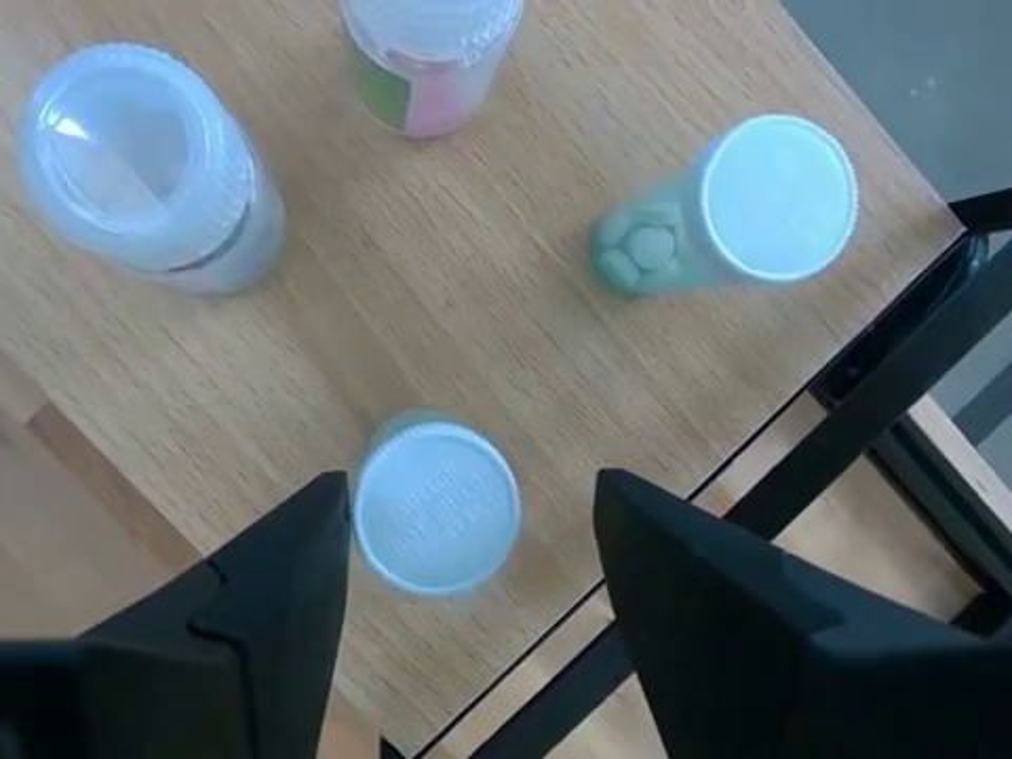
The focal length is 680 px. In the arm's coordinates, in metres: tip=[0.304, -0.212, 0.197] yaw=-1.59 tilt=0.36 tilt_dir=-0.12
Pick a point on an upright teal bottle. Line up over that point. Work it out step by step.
Upright teal bottle: pixel (439, 509)
Going straight down, the gripper lands at: (483, 498)
Gap right in the picture ≈ -0.007 m
Gap up in the picture ≈ -0.001 m
Picture right, in the arm's axes = (cos(yaw), sin(yaw)) = (cos(-1.59), sin(-1.59)) = (-0.019, -1.000)
Picture up, in the arm's axes = (-sin(yaw), cos(yaw)) = (1.000, -0.019)
Move = gap right * picture right + gap up * picture up = -0.007 * (-0.019, -1.000) + (-0.001) * (1.000, -0.019) = (-0.001, 0.007) m
New position = tip + move = (0.304, -0.212) + (-0.001, 0.007) = (0.303, -0.205) m
Distance to move = sqrt((-0.001)^2 + 0.007^2) = 0.007 m
Lined up before the move (within 0.02 m)? 0.007 < 0.02, so yes
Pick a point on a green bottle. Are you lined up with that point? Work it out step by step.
Green bottle: pixel (743, 205)
Going straight down, the gripper lands at: (483, 498)
Gap right in the picture ≈ 0.040 m
Gap up in the picture ≈ 0.047 m
Picture right, in the arm's axes = (cos(yaw), sin(yaw)) = (cos(-1.59), sin(-1.59)) = (-0.019, -1.000)
Picture up, in the arm's axes = (-sin(yaw), cos(yaw)) = (1.000, -0.019)
Move = gap right * picture right + gap up * picture up = 0.040 * (-0.019, -1.000) + 0.047 * (1.000, -0.019) = (0.046, -0.041) m
New position = tip + move = (0.304, -0.212) + (0.046, -0.041) = (0.350, -0.253) m
Distance to move = sqrt(0.046^2 + (-0.041)^2) = 0.062 m
Lined up (within 0.02 m)? 0.062 >= 0.02, so no
